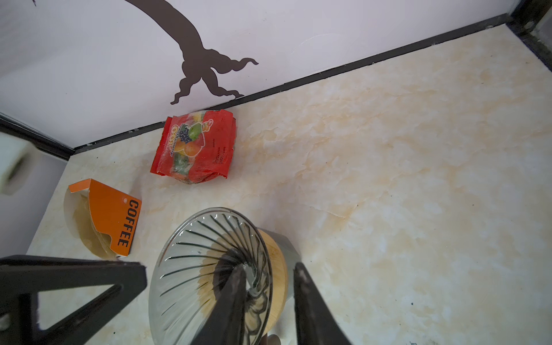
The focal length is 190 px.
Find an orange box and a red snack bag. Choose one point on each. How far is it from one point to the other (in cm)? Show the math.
Orange box: pixel (102, 211), depth: about 35.3 cm
Red snack bag: pixel (194, 153), depth: about 38.5 cm
Difference in the image plane: about 18.5 cm
Depth difference = 38.5 - 35.3 = 3.2 cm
Total distance = sqrt(difference in the image plane^2 + depth difference^2) = sqrt(18.5^2 + 3.2^2) = 18.8 cm
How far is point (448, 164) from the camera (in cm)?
27.2
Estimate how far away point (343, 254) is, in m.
0.270
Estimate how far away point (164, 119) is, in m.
0.558
